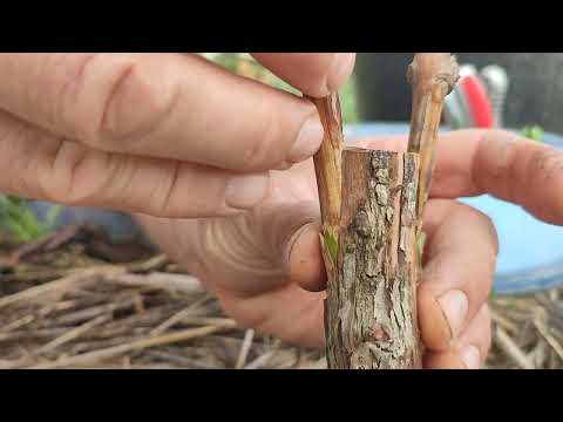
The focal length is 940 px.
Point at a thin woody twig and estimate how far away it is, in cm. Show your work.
Pixel: (428, 109)
Opposite edges: (419, 217), (434, 53)
Span in the image = √((434 − 419)² + (217 − 53)²) = 165 px
Real span ≈ 4.5 cm
Depth = focal length × real span / span in the image = 940 × 4.5 / 165 = 25.6 cm
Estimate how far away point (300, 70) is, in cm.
20.8
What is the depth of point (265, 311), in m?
0.383
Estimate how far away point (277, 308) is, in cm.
38.0
